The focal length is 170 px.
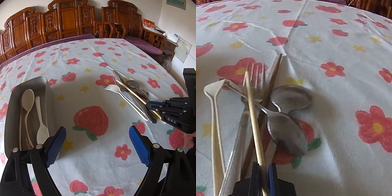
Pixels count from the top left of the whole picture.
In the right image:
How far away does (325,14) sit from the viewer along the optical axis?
1.332 feet

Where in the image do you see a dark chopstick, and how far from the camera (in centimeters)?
[275,72], 21.1 centimeters

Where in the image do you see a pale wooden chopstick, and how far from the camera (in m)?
(254,118), 0.145 m

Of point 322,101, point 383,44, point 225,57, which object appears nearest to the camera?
point 322,101

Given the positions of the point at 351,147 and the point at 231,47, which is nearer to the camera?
the point at 351,147

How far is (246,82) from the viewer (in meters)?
0.185

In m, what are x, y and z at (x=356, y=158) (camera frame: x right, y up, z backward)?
(0.059, -0.052, -0.136)

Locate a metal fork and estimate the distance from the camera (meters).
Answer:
(257, 72), 0.212 meters

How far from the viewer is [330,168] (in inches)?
5.06

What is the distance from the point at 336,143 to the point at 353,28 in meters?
0.311

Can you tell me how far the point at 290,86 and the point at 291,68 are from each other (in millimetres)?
36

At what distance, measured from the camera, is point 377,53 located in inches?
10.89

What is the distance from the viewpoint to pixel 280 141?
13.5 cm

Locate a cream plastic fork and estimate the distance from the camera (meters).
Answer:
(215, 121), 0.155 meters

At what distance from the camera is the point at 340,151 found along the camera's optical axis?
141 millimetres

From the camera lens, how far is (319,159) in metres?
0.134

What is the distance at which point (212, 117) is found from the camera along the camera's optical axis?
0.155 meters

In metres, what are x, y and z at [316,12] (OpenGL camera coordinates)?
(0.068, 0.235, -0.412)

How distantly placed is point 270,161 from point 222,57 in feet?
0.614

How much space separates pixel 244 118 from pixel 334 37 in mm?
235

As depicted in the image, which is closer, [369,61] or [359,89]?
[359,89]
